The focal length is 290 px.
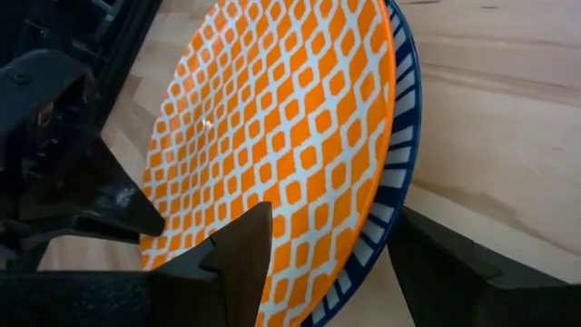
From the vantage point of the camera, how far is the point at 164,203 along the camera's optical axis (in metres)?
0.227

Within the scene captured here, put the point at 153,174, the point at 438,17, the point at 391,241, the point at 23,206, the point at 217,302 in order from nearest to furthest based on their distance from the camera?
the point at 217,302 → the point at 391,241 → the point at 438,17 → the point at 23,206 → the point at 153,174

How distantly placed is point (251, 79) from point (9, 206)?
16.2 centimetres

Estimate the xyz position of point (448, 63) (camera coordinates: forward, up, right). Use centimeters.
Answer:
(12.5, 4.4, 6.7)

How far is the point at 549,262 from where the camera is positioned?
86 millimetres

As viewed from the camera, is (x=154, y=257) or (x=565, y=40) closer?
(x=565, y=40)

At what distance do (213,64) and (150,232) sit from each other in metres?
0.136

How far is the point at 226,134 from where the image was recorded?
0.205 m

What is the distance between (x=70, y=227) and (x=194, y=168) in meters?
0.091

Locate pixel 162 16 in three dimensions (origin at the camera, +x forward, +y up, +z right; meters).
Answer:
(0.437, 0.225, -0.196)

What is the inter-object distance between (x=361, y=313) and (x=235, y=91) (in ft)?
0.529

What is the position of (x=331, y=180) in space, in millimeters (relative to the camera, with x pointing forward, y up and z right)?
(126, -6, 16)

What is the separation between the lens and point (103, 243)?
31.4cm

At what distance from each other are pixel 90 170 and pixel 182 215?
6.5 centimetres

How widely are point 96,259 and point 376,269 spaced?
1.055ft

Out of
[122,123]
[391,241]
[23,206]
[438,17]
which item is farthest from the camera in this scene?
[122,123]

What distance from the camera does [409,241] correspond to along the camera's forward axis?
0.082 meters

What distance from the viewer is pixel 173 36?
0.371 metres

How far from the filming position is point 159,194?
0.765 feet

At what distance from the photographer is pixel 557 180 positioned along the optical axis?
0.091 meters

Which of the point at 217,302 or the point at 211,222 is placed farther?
the point at 211,222

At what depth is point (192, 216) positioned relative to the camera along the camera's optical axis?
0.204m

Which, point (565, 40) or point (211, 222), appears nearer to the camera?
point (565, 40)
